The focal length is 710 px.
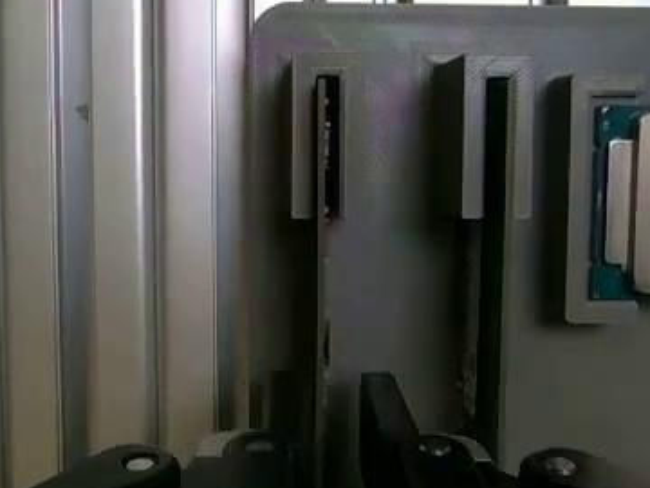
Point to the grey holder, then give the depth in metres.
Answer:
(401,49), 0.173 metres

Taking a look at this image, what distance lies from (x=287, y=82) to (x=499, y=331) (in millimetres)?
76

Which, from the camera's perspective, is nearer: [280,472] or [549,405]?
[280,472]

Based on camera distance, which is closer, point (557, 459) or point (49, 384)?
point (557, 459)

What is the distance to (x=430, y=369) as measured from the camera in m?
0.182

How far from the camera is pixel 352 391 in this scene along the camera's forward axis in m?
0.181

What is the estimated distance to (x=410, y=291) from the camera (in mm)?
180

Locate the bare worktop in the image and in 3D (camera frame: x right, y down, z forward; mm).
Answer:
[58, 201], at (-68, -11, 177)

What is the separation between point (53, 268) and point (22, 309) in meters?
0.013

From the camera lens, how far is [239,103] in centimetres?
17.9

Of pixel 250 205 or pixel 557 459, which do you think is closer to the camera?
pixel 557 459

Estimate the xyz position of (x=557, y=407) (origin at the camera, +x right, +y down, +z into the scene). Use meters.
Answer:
(0.058, 0.041, 0.186)

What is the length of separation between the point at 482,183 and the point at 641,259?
0.045 meters

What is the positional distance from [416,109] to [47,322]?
0.108 m

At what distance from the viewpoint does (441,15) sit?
17.3 centimetres

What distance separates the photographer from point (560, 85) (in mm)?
171

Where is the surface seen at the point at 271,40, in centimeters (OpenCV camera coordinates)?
(-1.3, -5.0, 17.1)

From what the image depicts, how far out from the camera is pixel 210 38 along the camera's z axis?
0.175 meters

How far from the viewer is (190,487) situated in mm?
103
